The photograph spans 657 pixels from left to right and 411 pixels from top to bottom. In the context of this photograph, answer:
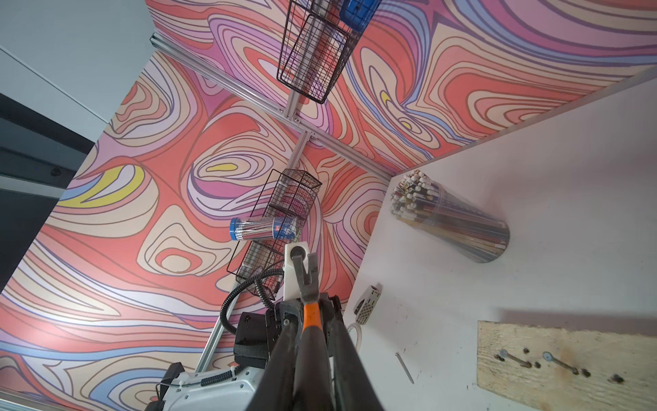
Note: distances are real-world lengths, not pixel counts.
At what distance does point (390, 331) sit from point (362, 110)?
1.833 feet

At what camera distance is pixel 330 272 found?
2.738 feet

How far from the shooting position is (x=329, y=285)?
0.828 m

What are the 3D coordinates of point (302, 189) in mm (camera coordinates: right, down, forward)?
(-50, -49, 754)

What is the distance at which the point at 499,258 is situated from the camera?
38.9 centimetres

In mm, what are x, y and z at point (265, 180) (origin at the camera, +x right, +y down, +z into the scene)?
(-176, -79, 782)

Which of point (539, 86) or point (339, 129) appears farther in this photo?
point (339, 129)

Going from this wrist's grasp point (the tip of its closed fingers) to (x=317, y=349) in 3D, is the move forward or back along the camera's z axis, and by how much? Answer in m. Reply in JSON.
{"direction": "back", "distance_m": 0.018}

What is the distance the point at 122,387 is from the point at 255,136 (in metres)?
0.772

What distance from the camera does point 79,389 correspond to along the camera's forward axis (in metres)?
0.601

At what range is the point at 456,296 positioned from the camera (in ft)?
1.421

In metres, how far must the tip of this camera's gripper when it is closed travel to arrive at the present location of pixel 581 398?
0.314

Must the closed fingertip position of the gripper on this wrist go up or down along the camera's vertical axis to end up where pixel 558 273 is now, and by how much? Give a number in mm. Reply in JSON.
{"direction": "down", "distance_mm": 34}

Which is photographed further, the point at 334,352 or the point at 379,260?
the point at 379,260

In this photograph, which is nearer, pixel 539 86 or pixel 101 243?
pixel 539 86

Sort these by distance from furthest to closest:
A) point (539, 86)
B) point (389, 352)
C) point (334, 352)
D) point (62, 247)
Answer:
1. point (62, 247)
2. point (389, 352)
3. point (539, 86)
4. point (334, 352)

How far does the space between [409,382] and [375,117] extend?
608 mm

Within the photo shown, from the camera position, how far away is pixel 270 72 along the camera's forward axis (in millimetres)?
660

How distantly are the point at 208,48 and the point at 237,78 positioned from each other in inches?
4.15

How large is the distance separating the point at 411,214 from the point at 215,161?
0.623m

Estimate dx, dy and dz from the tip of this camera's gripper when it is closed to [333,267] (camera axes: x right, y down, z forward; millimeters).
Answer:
(58, 161, 744)

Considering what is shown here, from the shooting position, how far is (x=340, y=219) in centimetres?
86.3

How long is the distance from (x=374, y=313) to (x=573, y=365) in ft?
1.452

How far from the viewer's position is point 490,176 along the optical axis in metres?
0.476

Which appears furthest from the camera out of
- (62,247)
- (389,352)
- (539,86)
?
(62,247)

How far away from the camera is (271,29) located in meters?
0.535

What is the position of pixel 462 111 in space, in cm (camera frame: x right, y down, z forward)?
(33.6, -20.3, 53.1)
